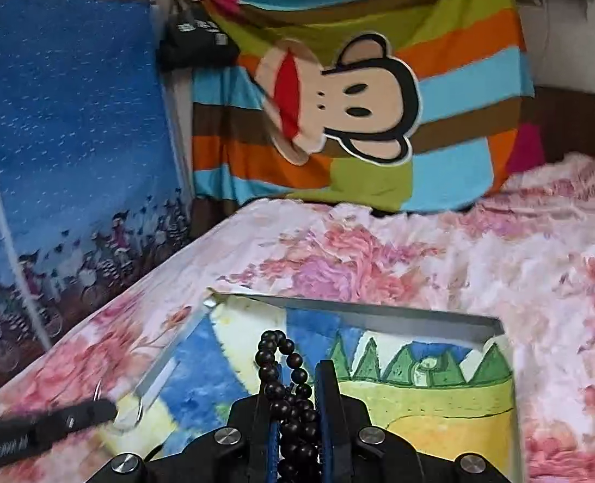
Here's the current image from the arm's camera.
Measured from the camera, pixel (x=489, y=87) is 1.0 meters away.
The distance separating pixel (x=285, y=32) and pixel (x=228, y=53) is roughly 0.3 meters.
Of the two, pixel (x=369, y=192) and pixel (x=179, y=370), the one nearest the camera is pixel (x=179, y=370).
